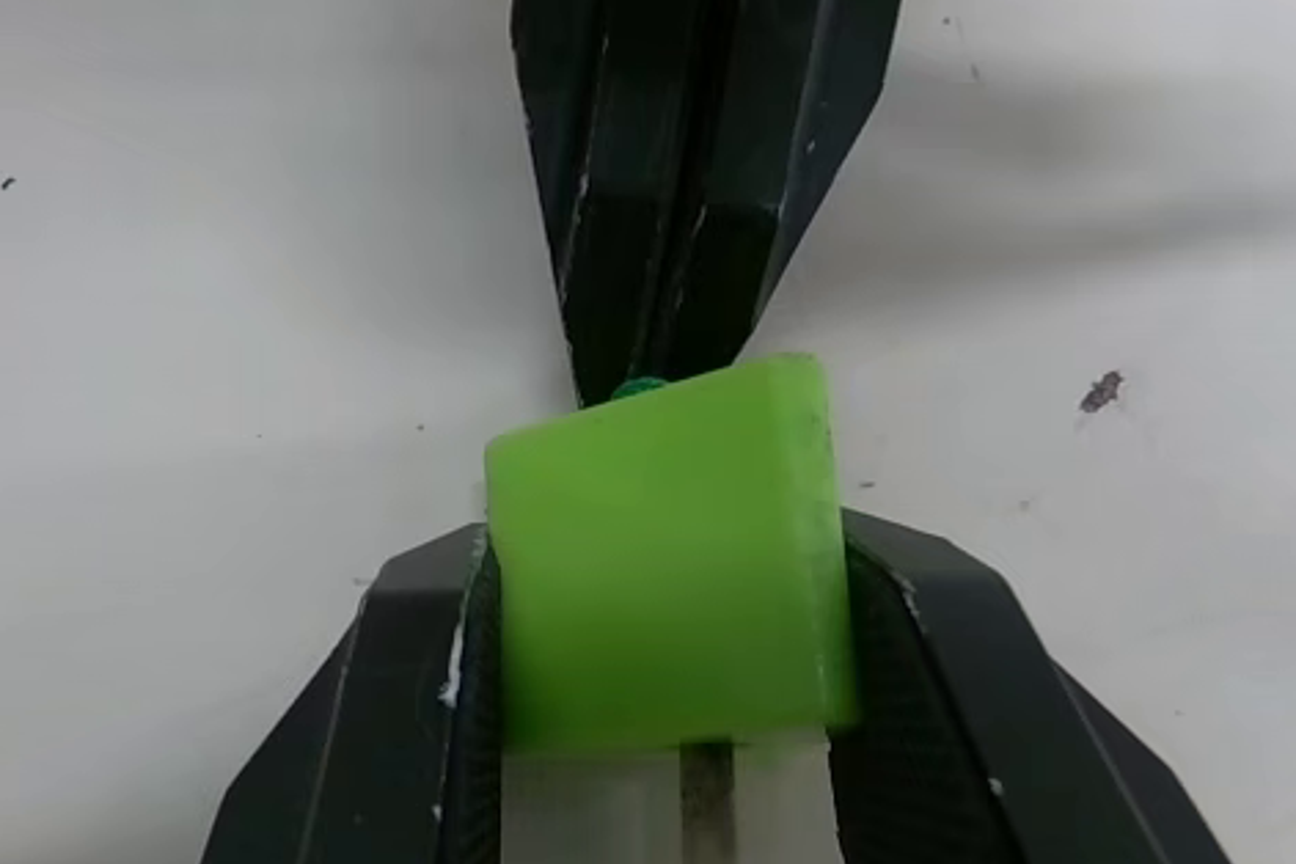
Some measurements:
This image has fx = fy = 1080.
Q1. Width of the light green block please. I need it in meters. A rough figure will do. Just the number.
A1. 0.03

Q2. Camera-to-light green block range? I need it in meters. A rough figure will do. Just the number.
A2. 0.08

